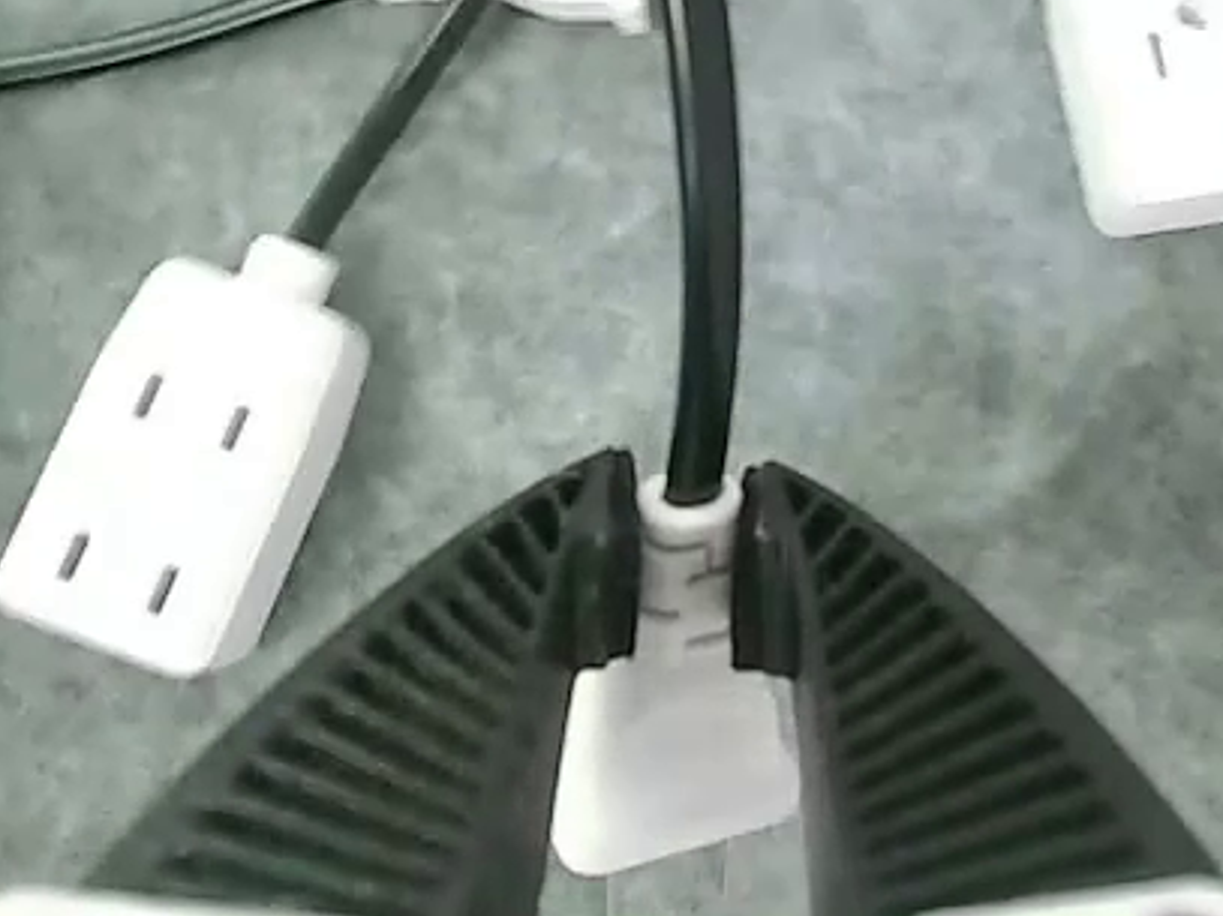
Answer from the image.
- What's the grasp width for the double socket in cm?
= 3.2
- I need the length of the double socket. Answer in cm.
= 5.7
